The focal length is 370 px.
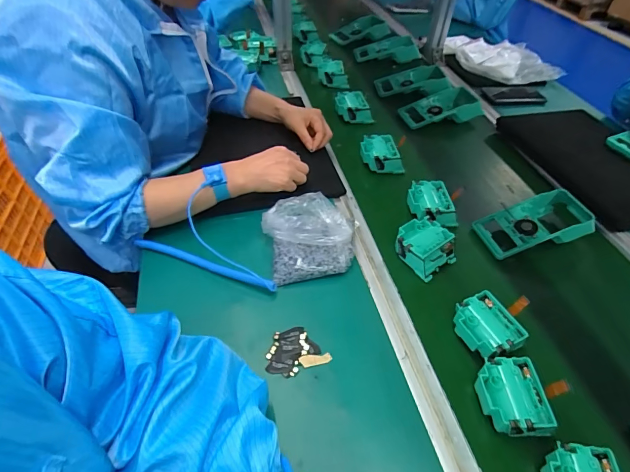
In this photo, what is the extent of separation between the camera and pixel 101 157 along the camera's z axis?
0.46 metres

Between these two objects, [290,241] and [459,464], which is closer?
[459,464]

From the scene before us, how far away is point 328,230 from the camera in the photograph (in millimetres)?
512

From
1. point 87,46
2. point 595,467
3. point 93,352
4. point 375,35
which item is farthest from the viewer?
point 375,35

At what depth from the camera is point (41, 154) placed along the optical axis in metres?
0.49

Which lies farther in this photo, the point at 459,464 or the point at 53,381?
the point at 459,464

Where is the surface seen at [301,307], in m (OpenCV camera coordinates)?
(-0.016, 0.094, 0.480)

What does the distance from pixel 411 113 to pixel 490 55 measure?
435 mm

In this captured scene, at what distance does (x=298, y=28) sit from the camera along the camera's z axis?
115.6 centimetres

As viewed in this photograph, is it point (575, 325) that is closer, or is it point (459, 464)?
point (459, 464)

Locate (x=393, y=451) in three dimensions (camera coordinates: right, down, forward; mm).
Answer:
(81, 221, 367)

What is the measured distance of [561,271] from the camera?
54.4 centimetres

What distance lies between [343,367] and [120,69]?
44.9cm

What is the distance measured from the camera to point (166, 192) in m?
0.52

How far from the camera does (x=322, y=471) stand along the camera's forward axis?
35.8 cm

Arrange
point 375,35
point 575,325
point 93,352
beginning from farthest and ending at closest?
point 375,35
point 575,325
point 93,352

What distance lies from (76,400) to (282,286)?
0.886 feet

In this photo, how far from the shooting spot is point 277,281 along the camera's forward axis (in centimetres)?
50.1

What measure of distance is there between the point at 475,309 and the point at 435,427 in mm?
150

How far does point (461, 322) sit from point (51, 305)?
1.339 feet

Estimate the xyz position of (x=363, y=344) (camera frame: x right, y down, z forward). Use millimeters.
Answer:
(61, 134, 446)

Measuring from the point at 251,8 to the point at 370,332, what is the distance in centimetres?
103.6

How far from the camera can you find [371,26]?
1.22m
